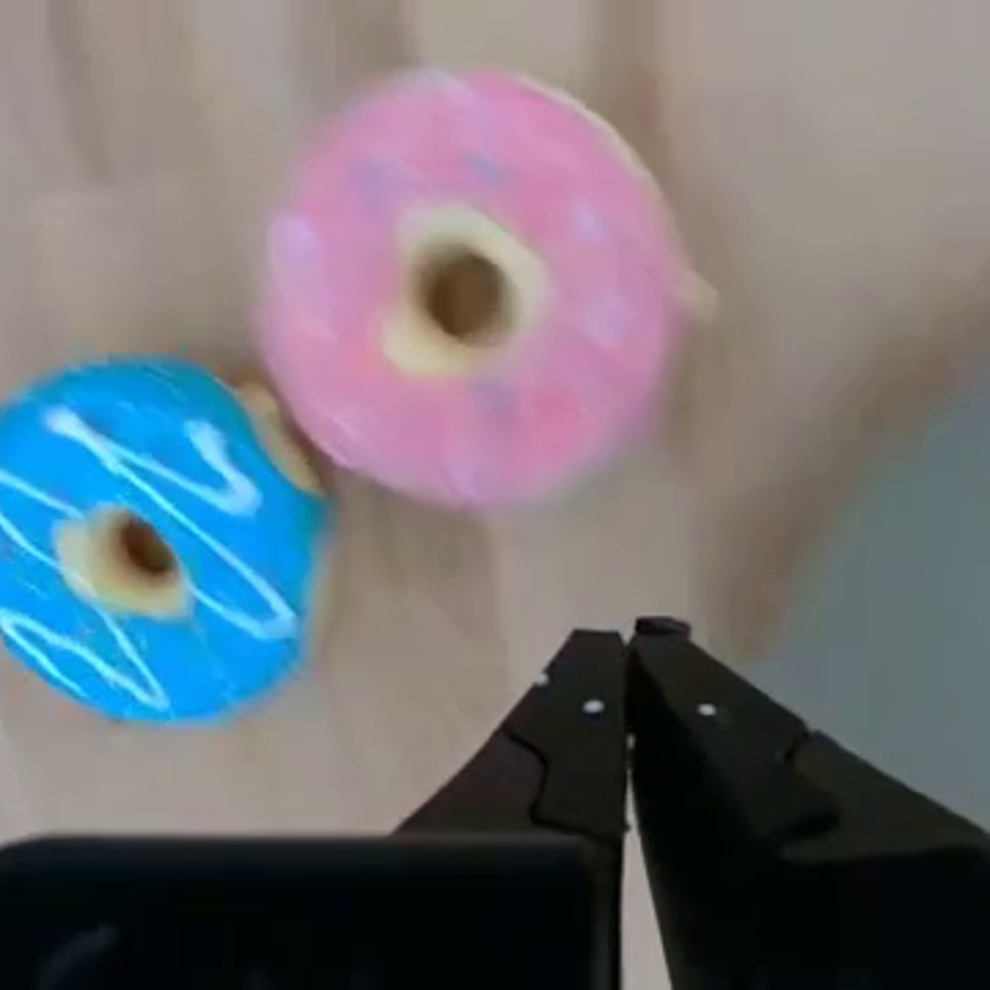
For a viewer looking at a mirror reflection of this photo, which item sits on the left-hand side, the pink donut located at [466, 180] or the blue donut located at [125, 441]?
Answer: The pink donut.
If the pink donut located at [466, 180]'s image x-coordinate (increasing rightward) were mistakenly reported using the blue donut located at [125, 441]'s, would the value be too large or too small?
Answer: Too small.
